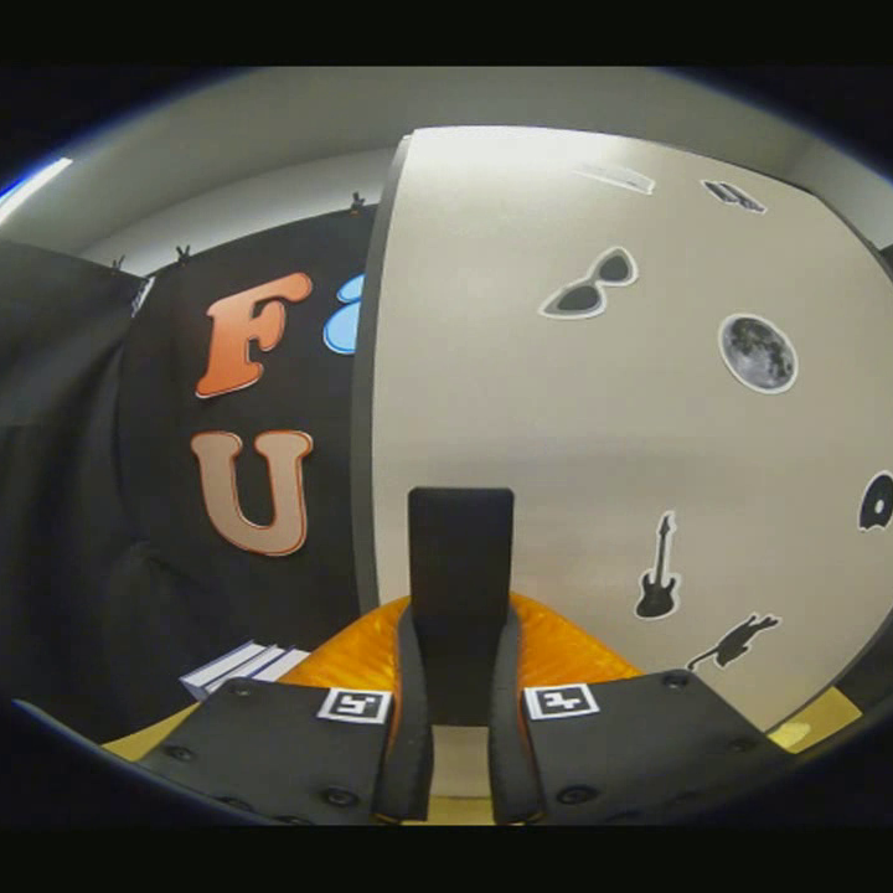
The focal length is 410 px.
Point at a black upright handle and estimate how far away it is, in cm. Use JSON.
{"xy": [460, 546], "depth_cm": 12.4}
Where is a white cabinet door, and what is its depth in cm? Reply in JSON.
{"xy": [646, 434], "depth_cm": 16.8}
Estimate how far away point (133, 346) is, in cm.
84.7
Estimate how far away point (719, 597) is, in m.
0.164
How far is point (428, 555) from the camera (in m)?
0.124
